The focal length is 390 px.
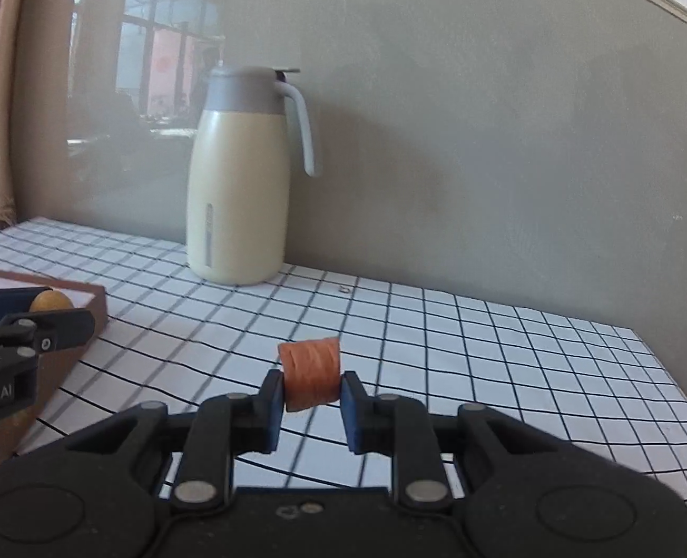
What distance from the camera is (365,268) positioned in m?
0.58

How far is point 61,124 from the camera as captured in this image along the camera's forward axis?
572mm

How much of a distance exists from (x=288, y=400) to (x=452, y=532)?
0.306 feet

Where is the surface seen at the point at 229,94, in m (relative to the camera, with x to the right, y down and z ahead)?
(-0.128, -0.214, 0.404)

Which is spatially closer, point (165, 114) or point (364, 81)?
point (364, 81)

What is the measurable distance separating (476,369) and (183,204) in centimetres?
49.8

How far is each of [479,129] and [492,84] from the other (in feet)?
0.23

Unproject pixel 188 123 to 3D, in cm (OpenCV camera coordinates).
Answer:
(-23.8, -24.5, 54.5)

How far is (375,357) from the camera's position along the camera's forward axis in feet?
1.26

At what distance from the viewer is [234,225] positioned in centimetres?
44.8

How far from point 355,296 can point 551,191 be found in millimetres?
319

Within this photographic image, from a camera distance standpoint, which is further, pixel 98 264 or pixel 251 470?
pixel 98 264

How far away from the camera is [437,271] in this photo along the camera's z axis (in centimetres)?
56.5

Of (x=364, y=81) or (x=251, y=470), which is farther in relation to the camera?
(x=364, y=81)

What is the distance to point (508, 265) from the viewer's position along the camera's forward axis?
1.787 ft

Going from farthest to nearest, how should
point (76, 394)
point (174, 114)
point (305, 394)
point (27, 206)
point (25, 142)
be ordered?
point (27, 206) → point (25, 142) → point (174, 114) → point (76, 394) → point (305, 394)

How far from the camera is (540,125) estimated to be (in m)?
0.47

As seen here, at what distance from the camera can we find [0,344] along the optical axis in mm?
94

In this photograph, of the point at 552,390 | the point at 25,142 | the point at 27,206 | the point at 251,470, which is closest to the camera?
the point at 251,470

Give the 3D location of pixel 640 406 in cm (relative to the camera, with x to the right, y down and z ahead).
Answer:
(34.6, 14.2, 33.8)

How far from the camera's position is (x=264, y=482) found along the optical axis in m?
0.23

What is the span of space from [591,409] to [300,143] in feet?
1.60

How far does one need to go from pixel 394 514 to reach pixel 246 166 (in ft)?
1.41
